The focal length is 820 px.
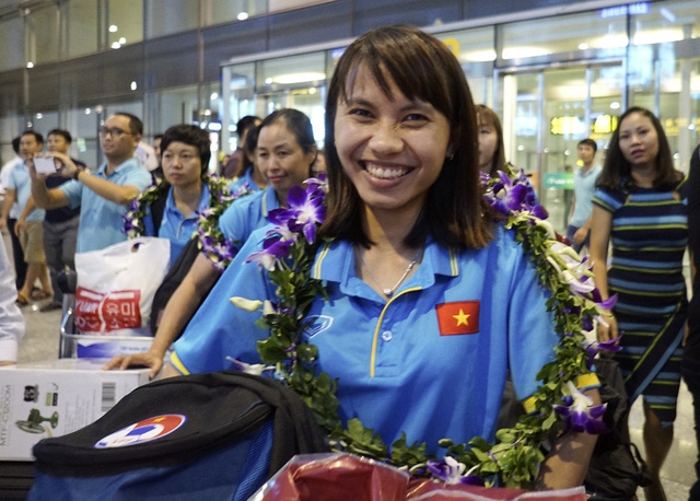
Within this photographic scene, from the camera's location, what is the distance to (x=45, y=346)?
7.26m

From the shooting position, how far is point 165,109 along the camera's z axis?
2012 cm

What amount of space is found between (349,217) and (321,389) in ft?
1.18

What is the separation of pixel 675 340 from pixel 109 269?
2.47 m

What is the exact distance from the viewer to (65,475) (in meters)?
1.16

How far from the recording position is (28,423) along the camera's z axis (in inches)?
82.2

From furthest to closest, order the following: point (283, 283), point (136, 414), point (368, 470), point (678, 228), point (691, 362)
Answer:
point (678, 228) → point (691, 362) → point (283, 283) → point (136, 414) → point (368, 470)

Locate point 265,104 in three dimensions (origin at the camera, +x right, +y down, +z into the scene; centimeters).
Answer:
(-169, -290, 1627)

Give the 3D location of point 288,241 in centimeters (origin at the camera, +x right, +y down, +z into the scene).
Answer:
(-12, -2, 157)

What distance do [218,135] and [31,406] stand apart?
15564 millimetres

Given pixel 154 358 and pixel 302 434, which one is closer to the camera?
pixel 302 434

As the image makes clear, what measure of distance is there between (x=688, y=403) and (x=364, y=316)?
4.73 meters

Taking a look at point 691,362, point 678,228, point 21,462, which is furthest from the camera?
point 678,228

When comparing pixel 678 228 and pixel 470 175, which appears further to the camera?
pixel 678 228

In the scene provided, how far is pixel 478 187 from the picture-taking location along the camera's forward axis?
1.61 metres

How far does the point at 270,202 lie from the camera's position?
3.30 m

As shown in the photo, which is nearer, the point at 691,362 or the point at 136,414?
the point at 136,414

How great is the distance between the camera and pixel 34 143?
1029 centimetres

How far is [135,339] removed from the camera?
9.80 feet

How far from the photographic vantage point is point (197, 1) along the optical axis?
62.1 feet

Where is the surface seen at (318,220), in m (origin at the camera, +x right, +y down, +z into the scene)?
(-0.06, -0.06, 1.62)

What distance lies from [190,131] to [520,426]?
3450 millimetres

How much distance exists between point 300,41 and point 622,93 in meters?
7.58
